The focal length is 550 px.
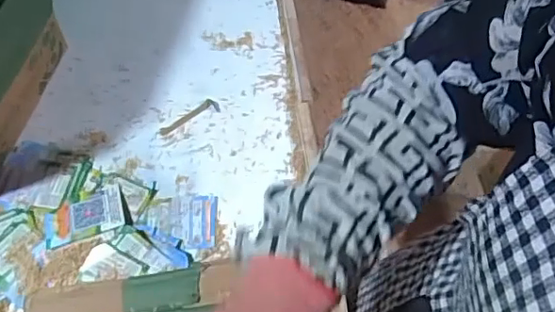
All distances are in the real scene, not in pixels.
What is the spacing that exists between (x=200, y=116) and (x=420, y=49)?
42.0 cm

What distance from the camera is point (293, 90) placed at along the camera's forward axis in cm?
76.9

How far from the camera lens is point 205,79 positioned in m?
0.771

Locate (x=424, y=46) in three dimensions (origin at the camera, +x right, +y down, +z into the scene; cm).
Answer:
(9.9, -7.4, 36.7)

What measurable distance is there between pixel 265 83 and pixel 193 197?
0.659 feet

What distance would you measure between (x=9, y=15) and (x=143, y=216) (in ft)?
0.982

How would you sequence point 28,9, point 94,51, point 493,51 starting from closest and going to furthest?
point 493,51 → point 28,9 → point 94,51

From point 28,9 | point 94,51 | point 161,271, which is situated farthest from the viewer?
point 94,51

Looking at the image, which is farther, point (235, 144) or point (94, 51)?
point (94, 51)

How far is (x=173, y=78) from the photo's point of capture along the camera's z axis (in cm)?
76.3

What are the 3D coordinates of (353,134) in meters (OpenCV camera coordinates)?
(0.052, -0.016, 0.377)

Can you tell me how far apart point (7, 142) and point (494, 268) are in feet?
1.912

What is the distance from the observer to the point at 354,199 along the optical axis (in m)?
0.353

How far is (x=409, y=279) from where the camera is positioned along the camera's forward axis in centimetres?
51.5

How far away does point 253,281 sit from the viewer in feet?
1.076

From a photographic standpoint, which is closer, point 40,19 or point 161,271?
point 161,271

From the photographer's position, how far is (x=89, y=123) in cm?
72.2

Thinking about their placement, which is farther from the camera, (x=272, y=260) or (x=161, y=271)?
(x=161, y=271)

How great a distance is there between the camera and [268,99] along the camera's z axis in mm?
756

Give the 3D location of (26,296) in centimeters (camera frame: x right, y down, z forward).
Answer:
(-26.3, 14.4, 59.7)

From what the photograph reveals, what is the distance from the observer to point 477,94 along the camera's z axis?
0.343 meters

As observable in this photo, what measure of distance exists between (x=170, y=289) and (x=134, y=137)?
0.213m

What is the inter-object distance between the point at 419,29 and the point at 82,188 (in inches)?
18.20
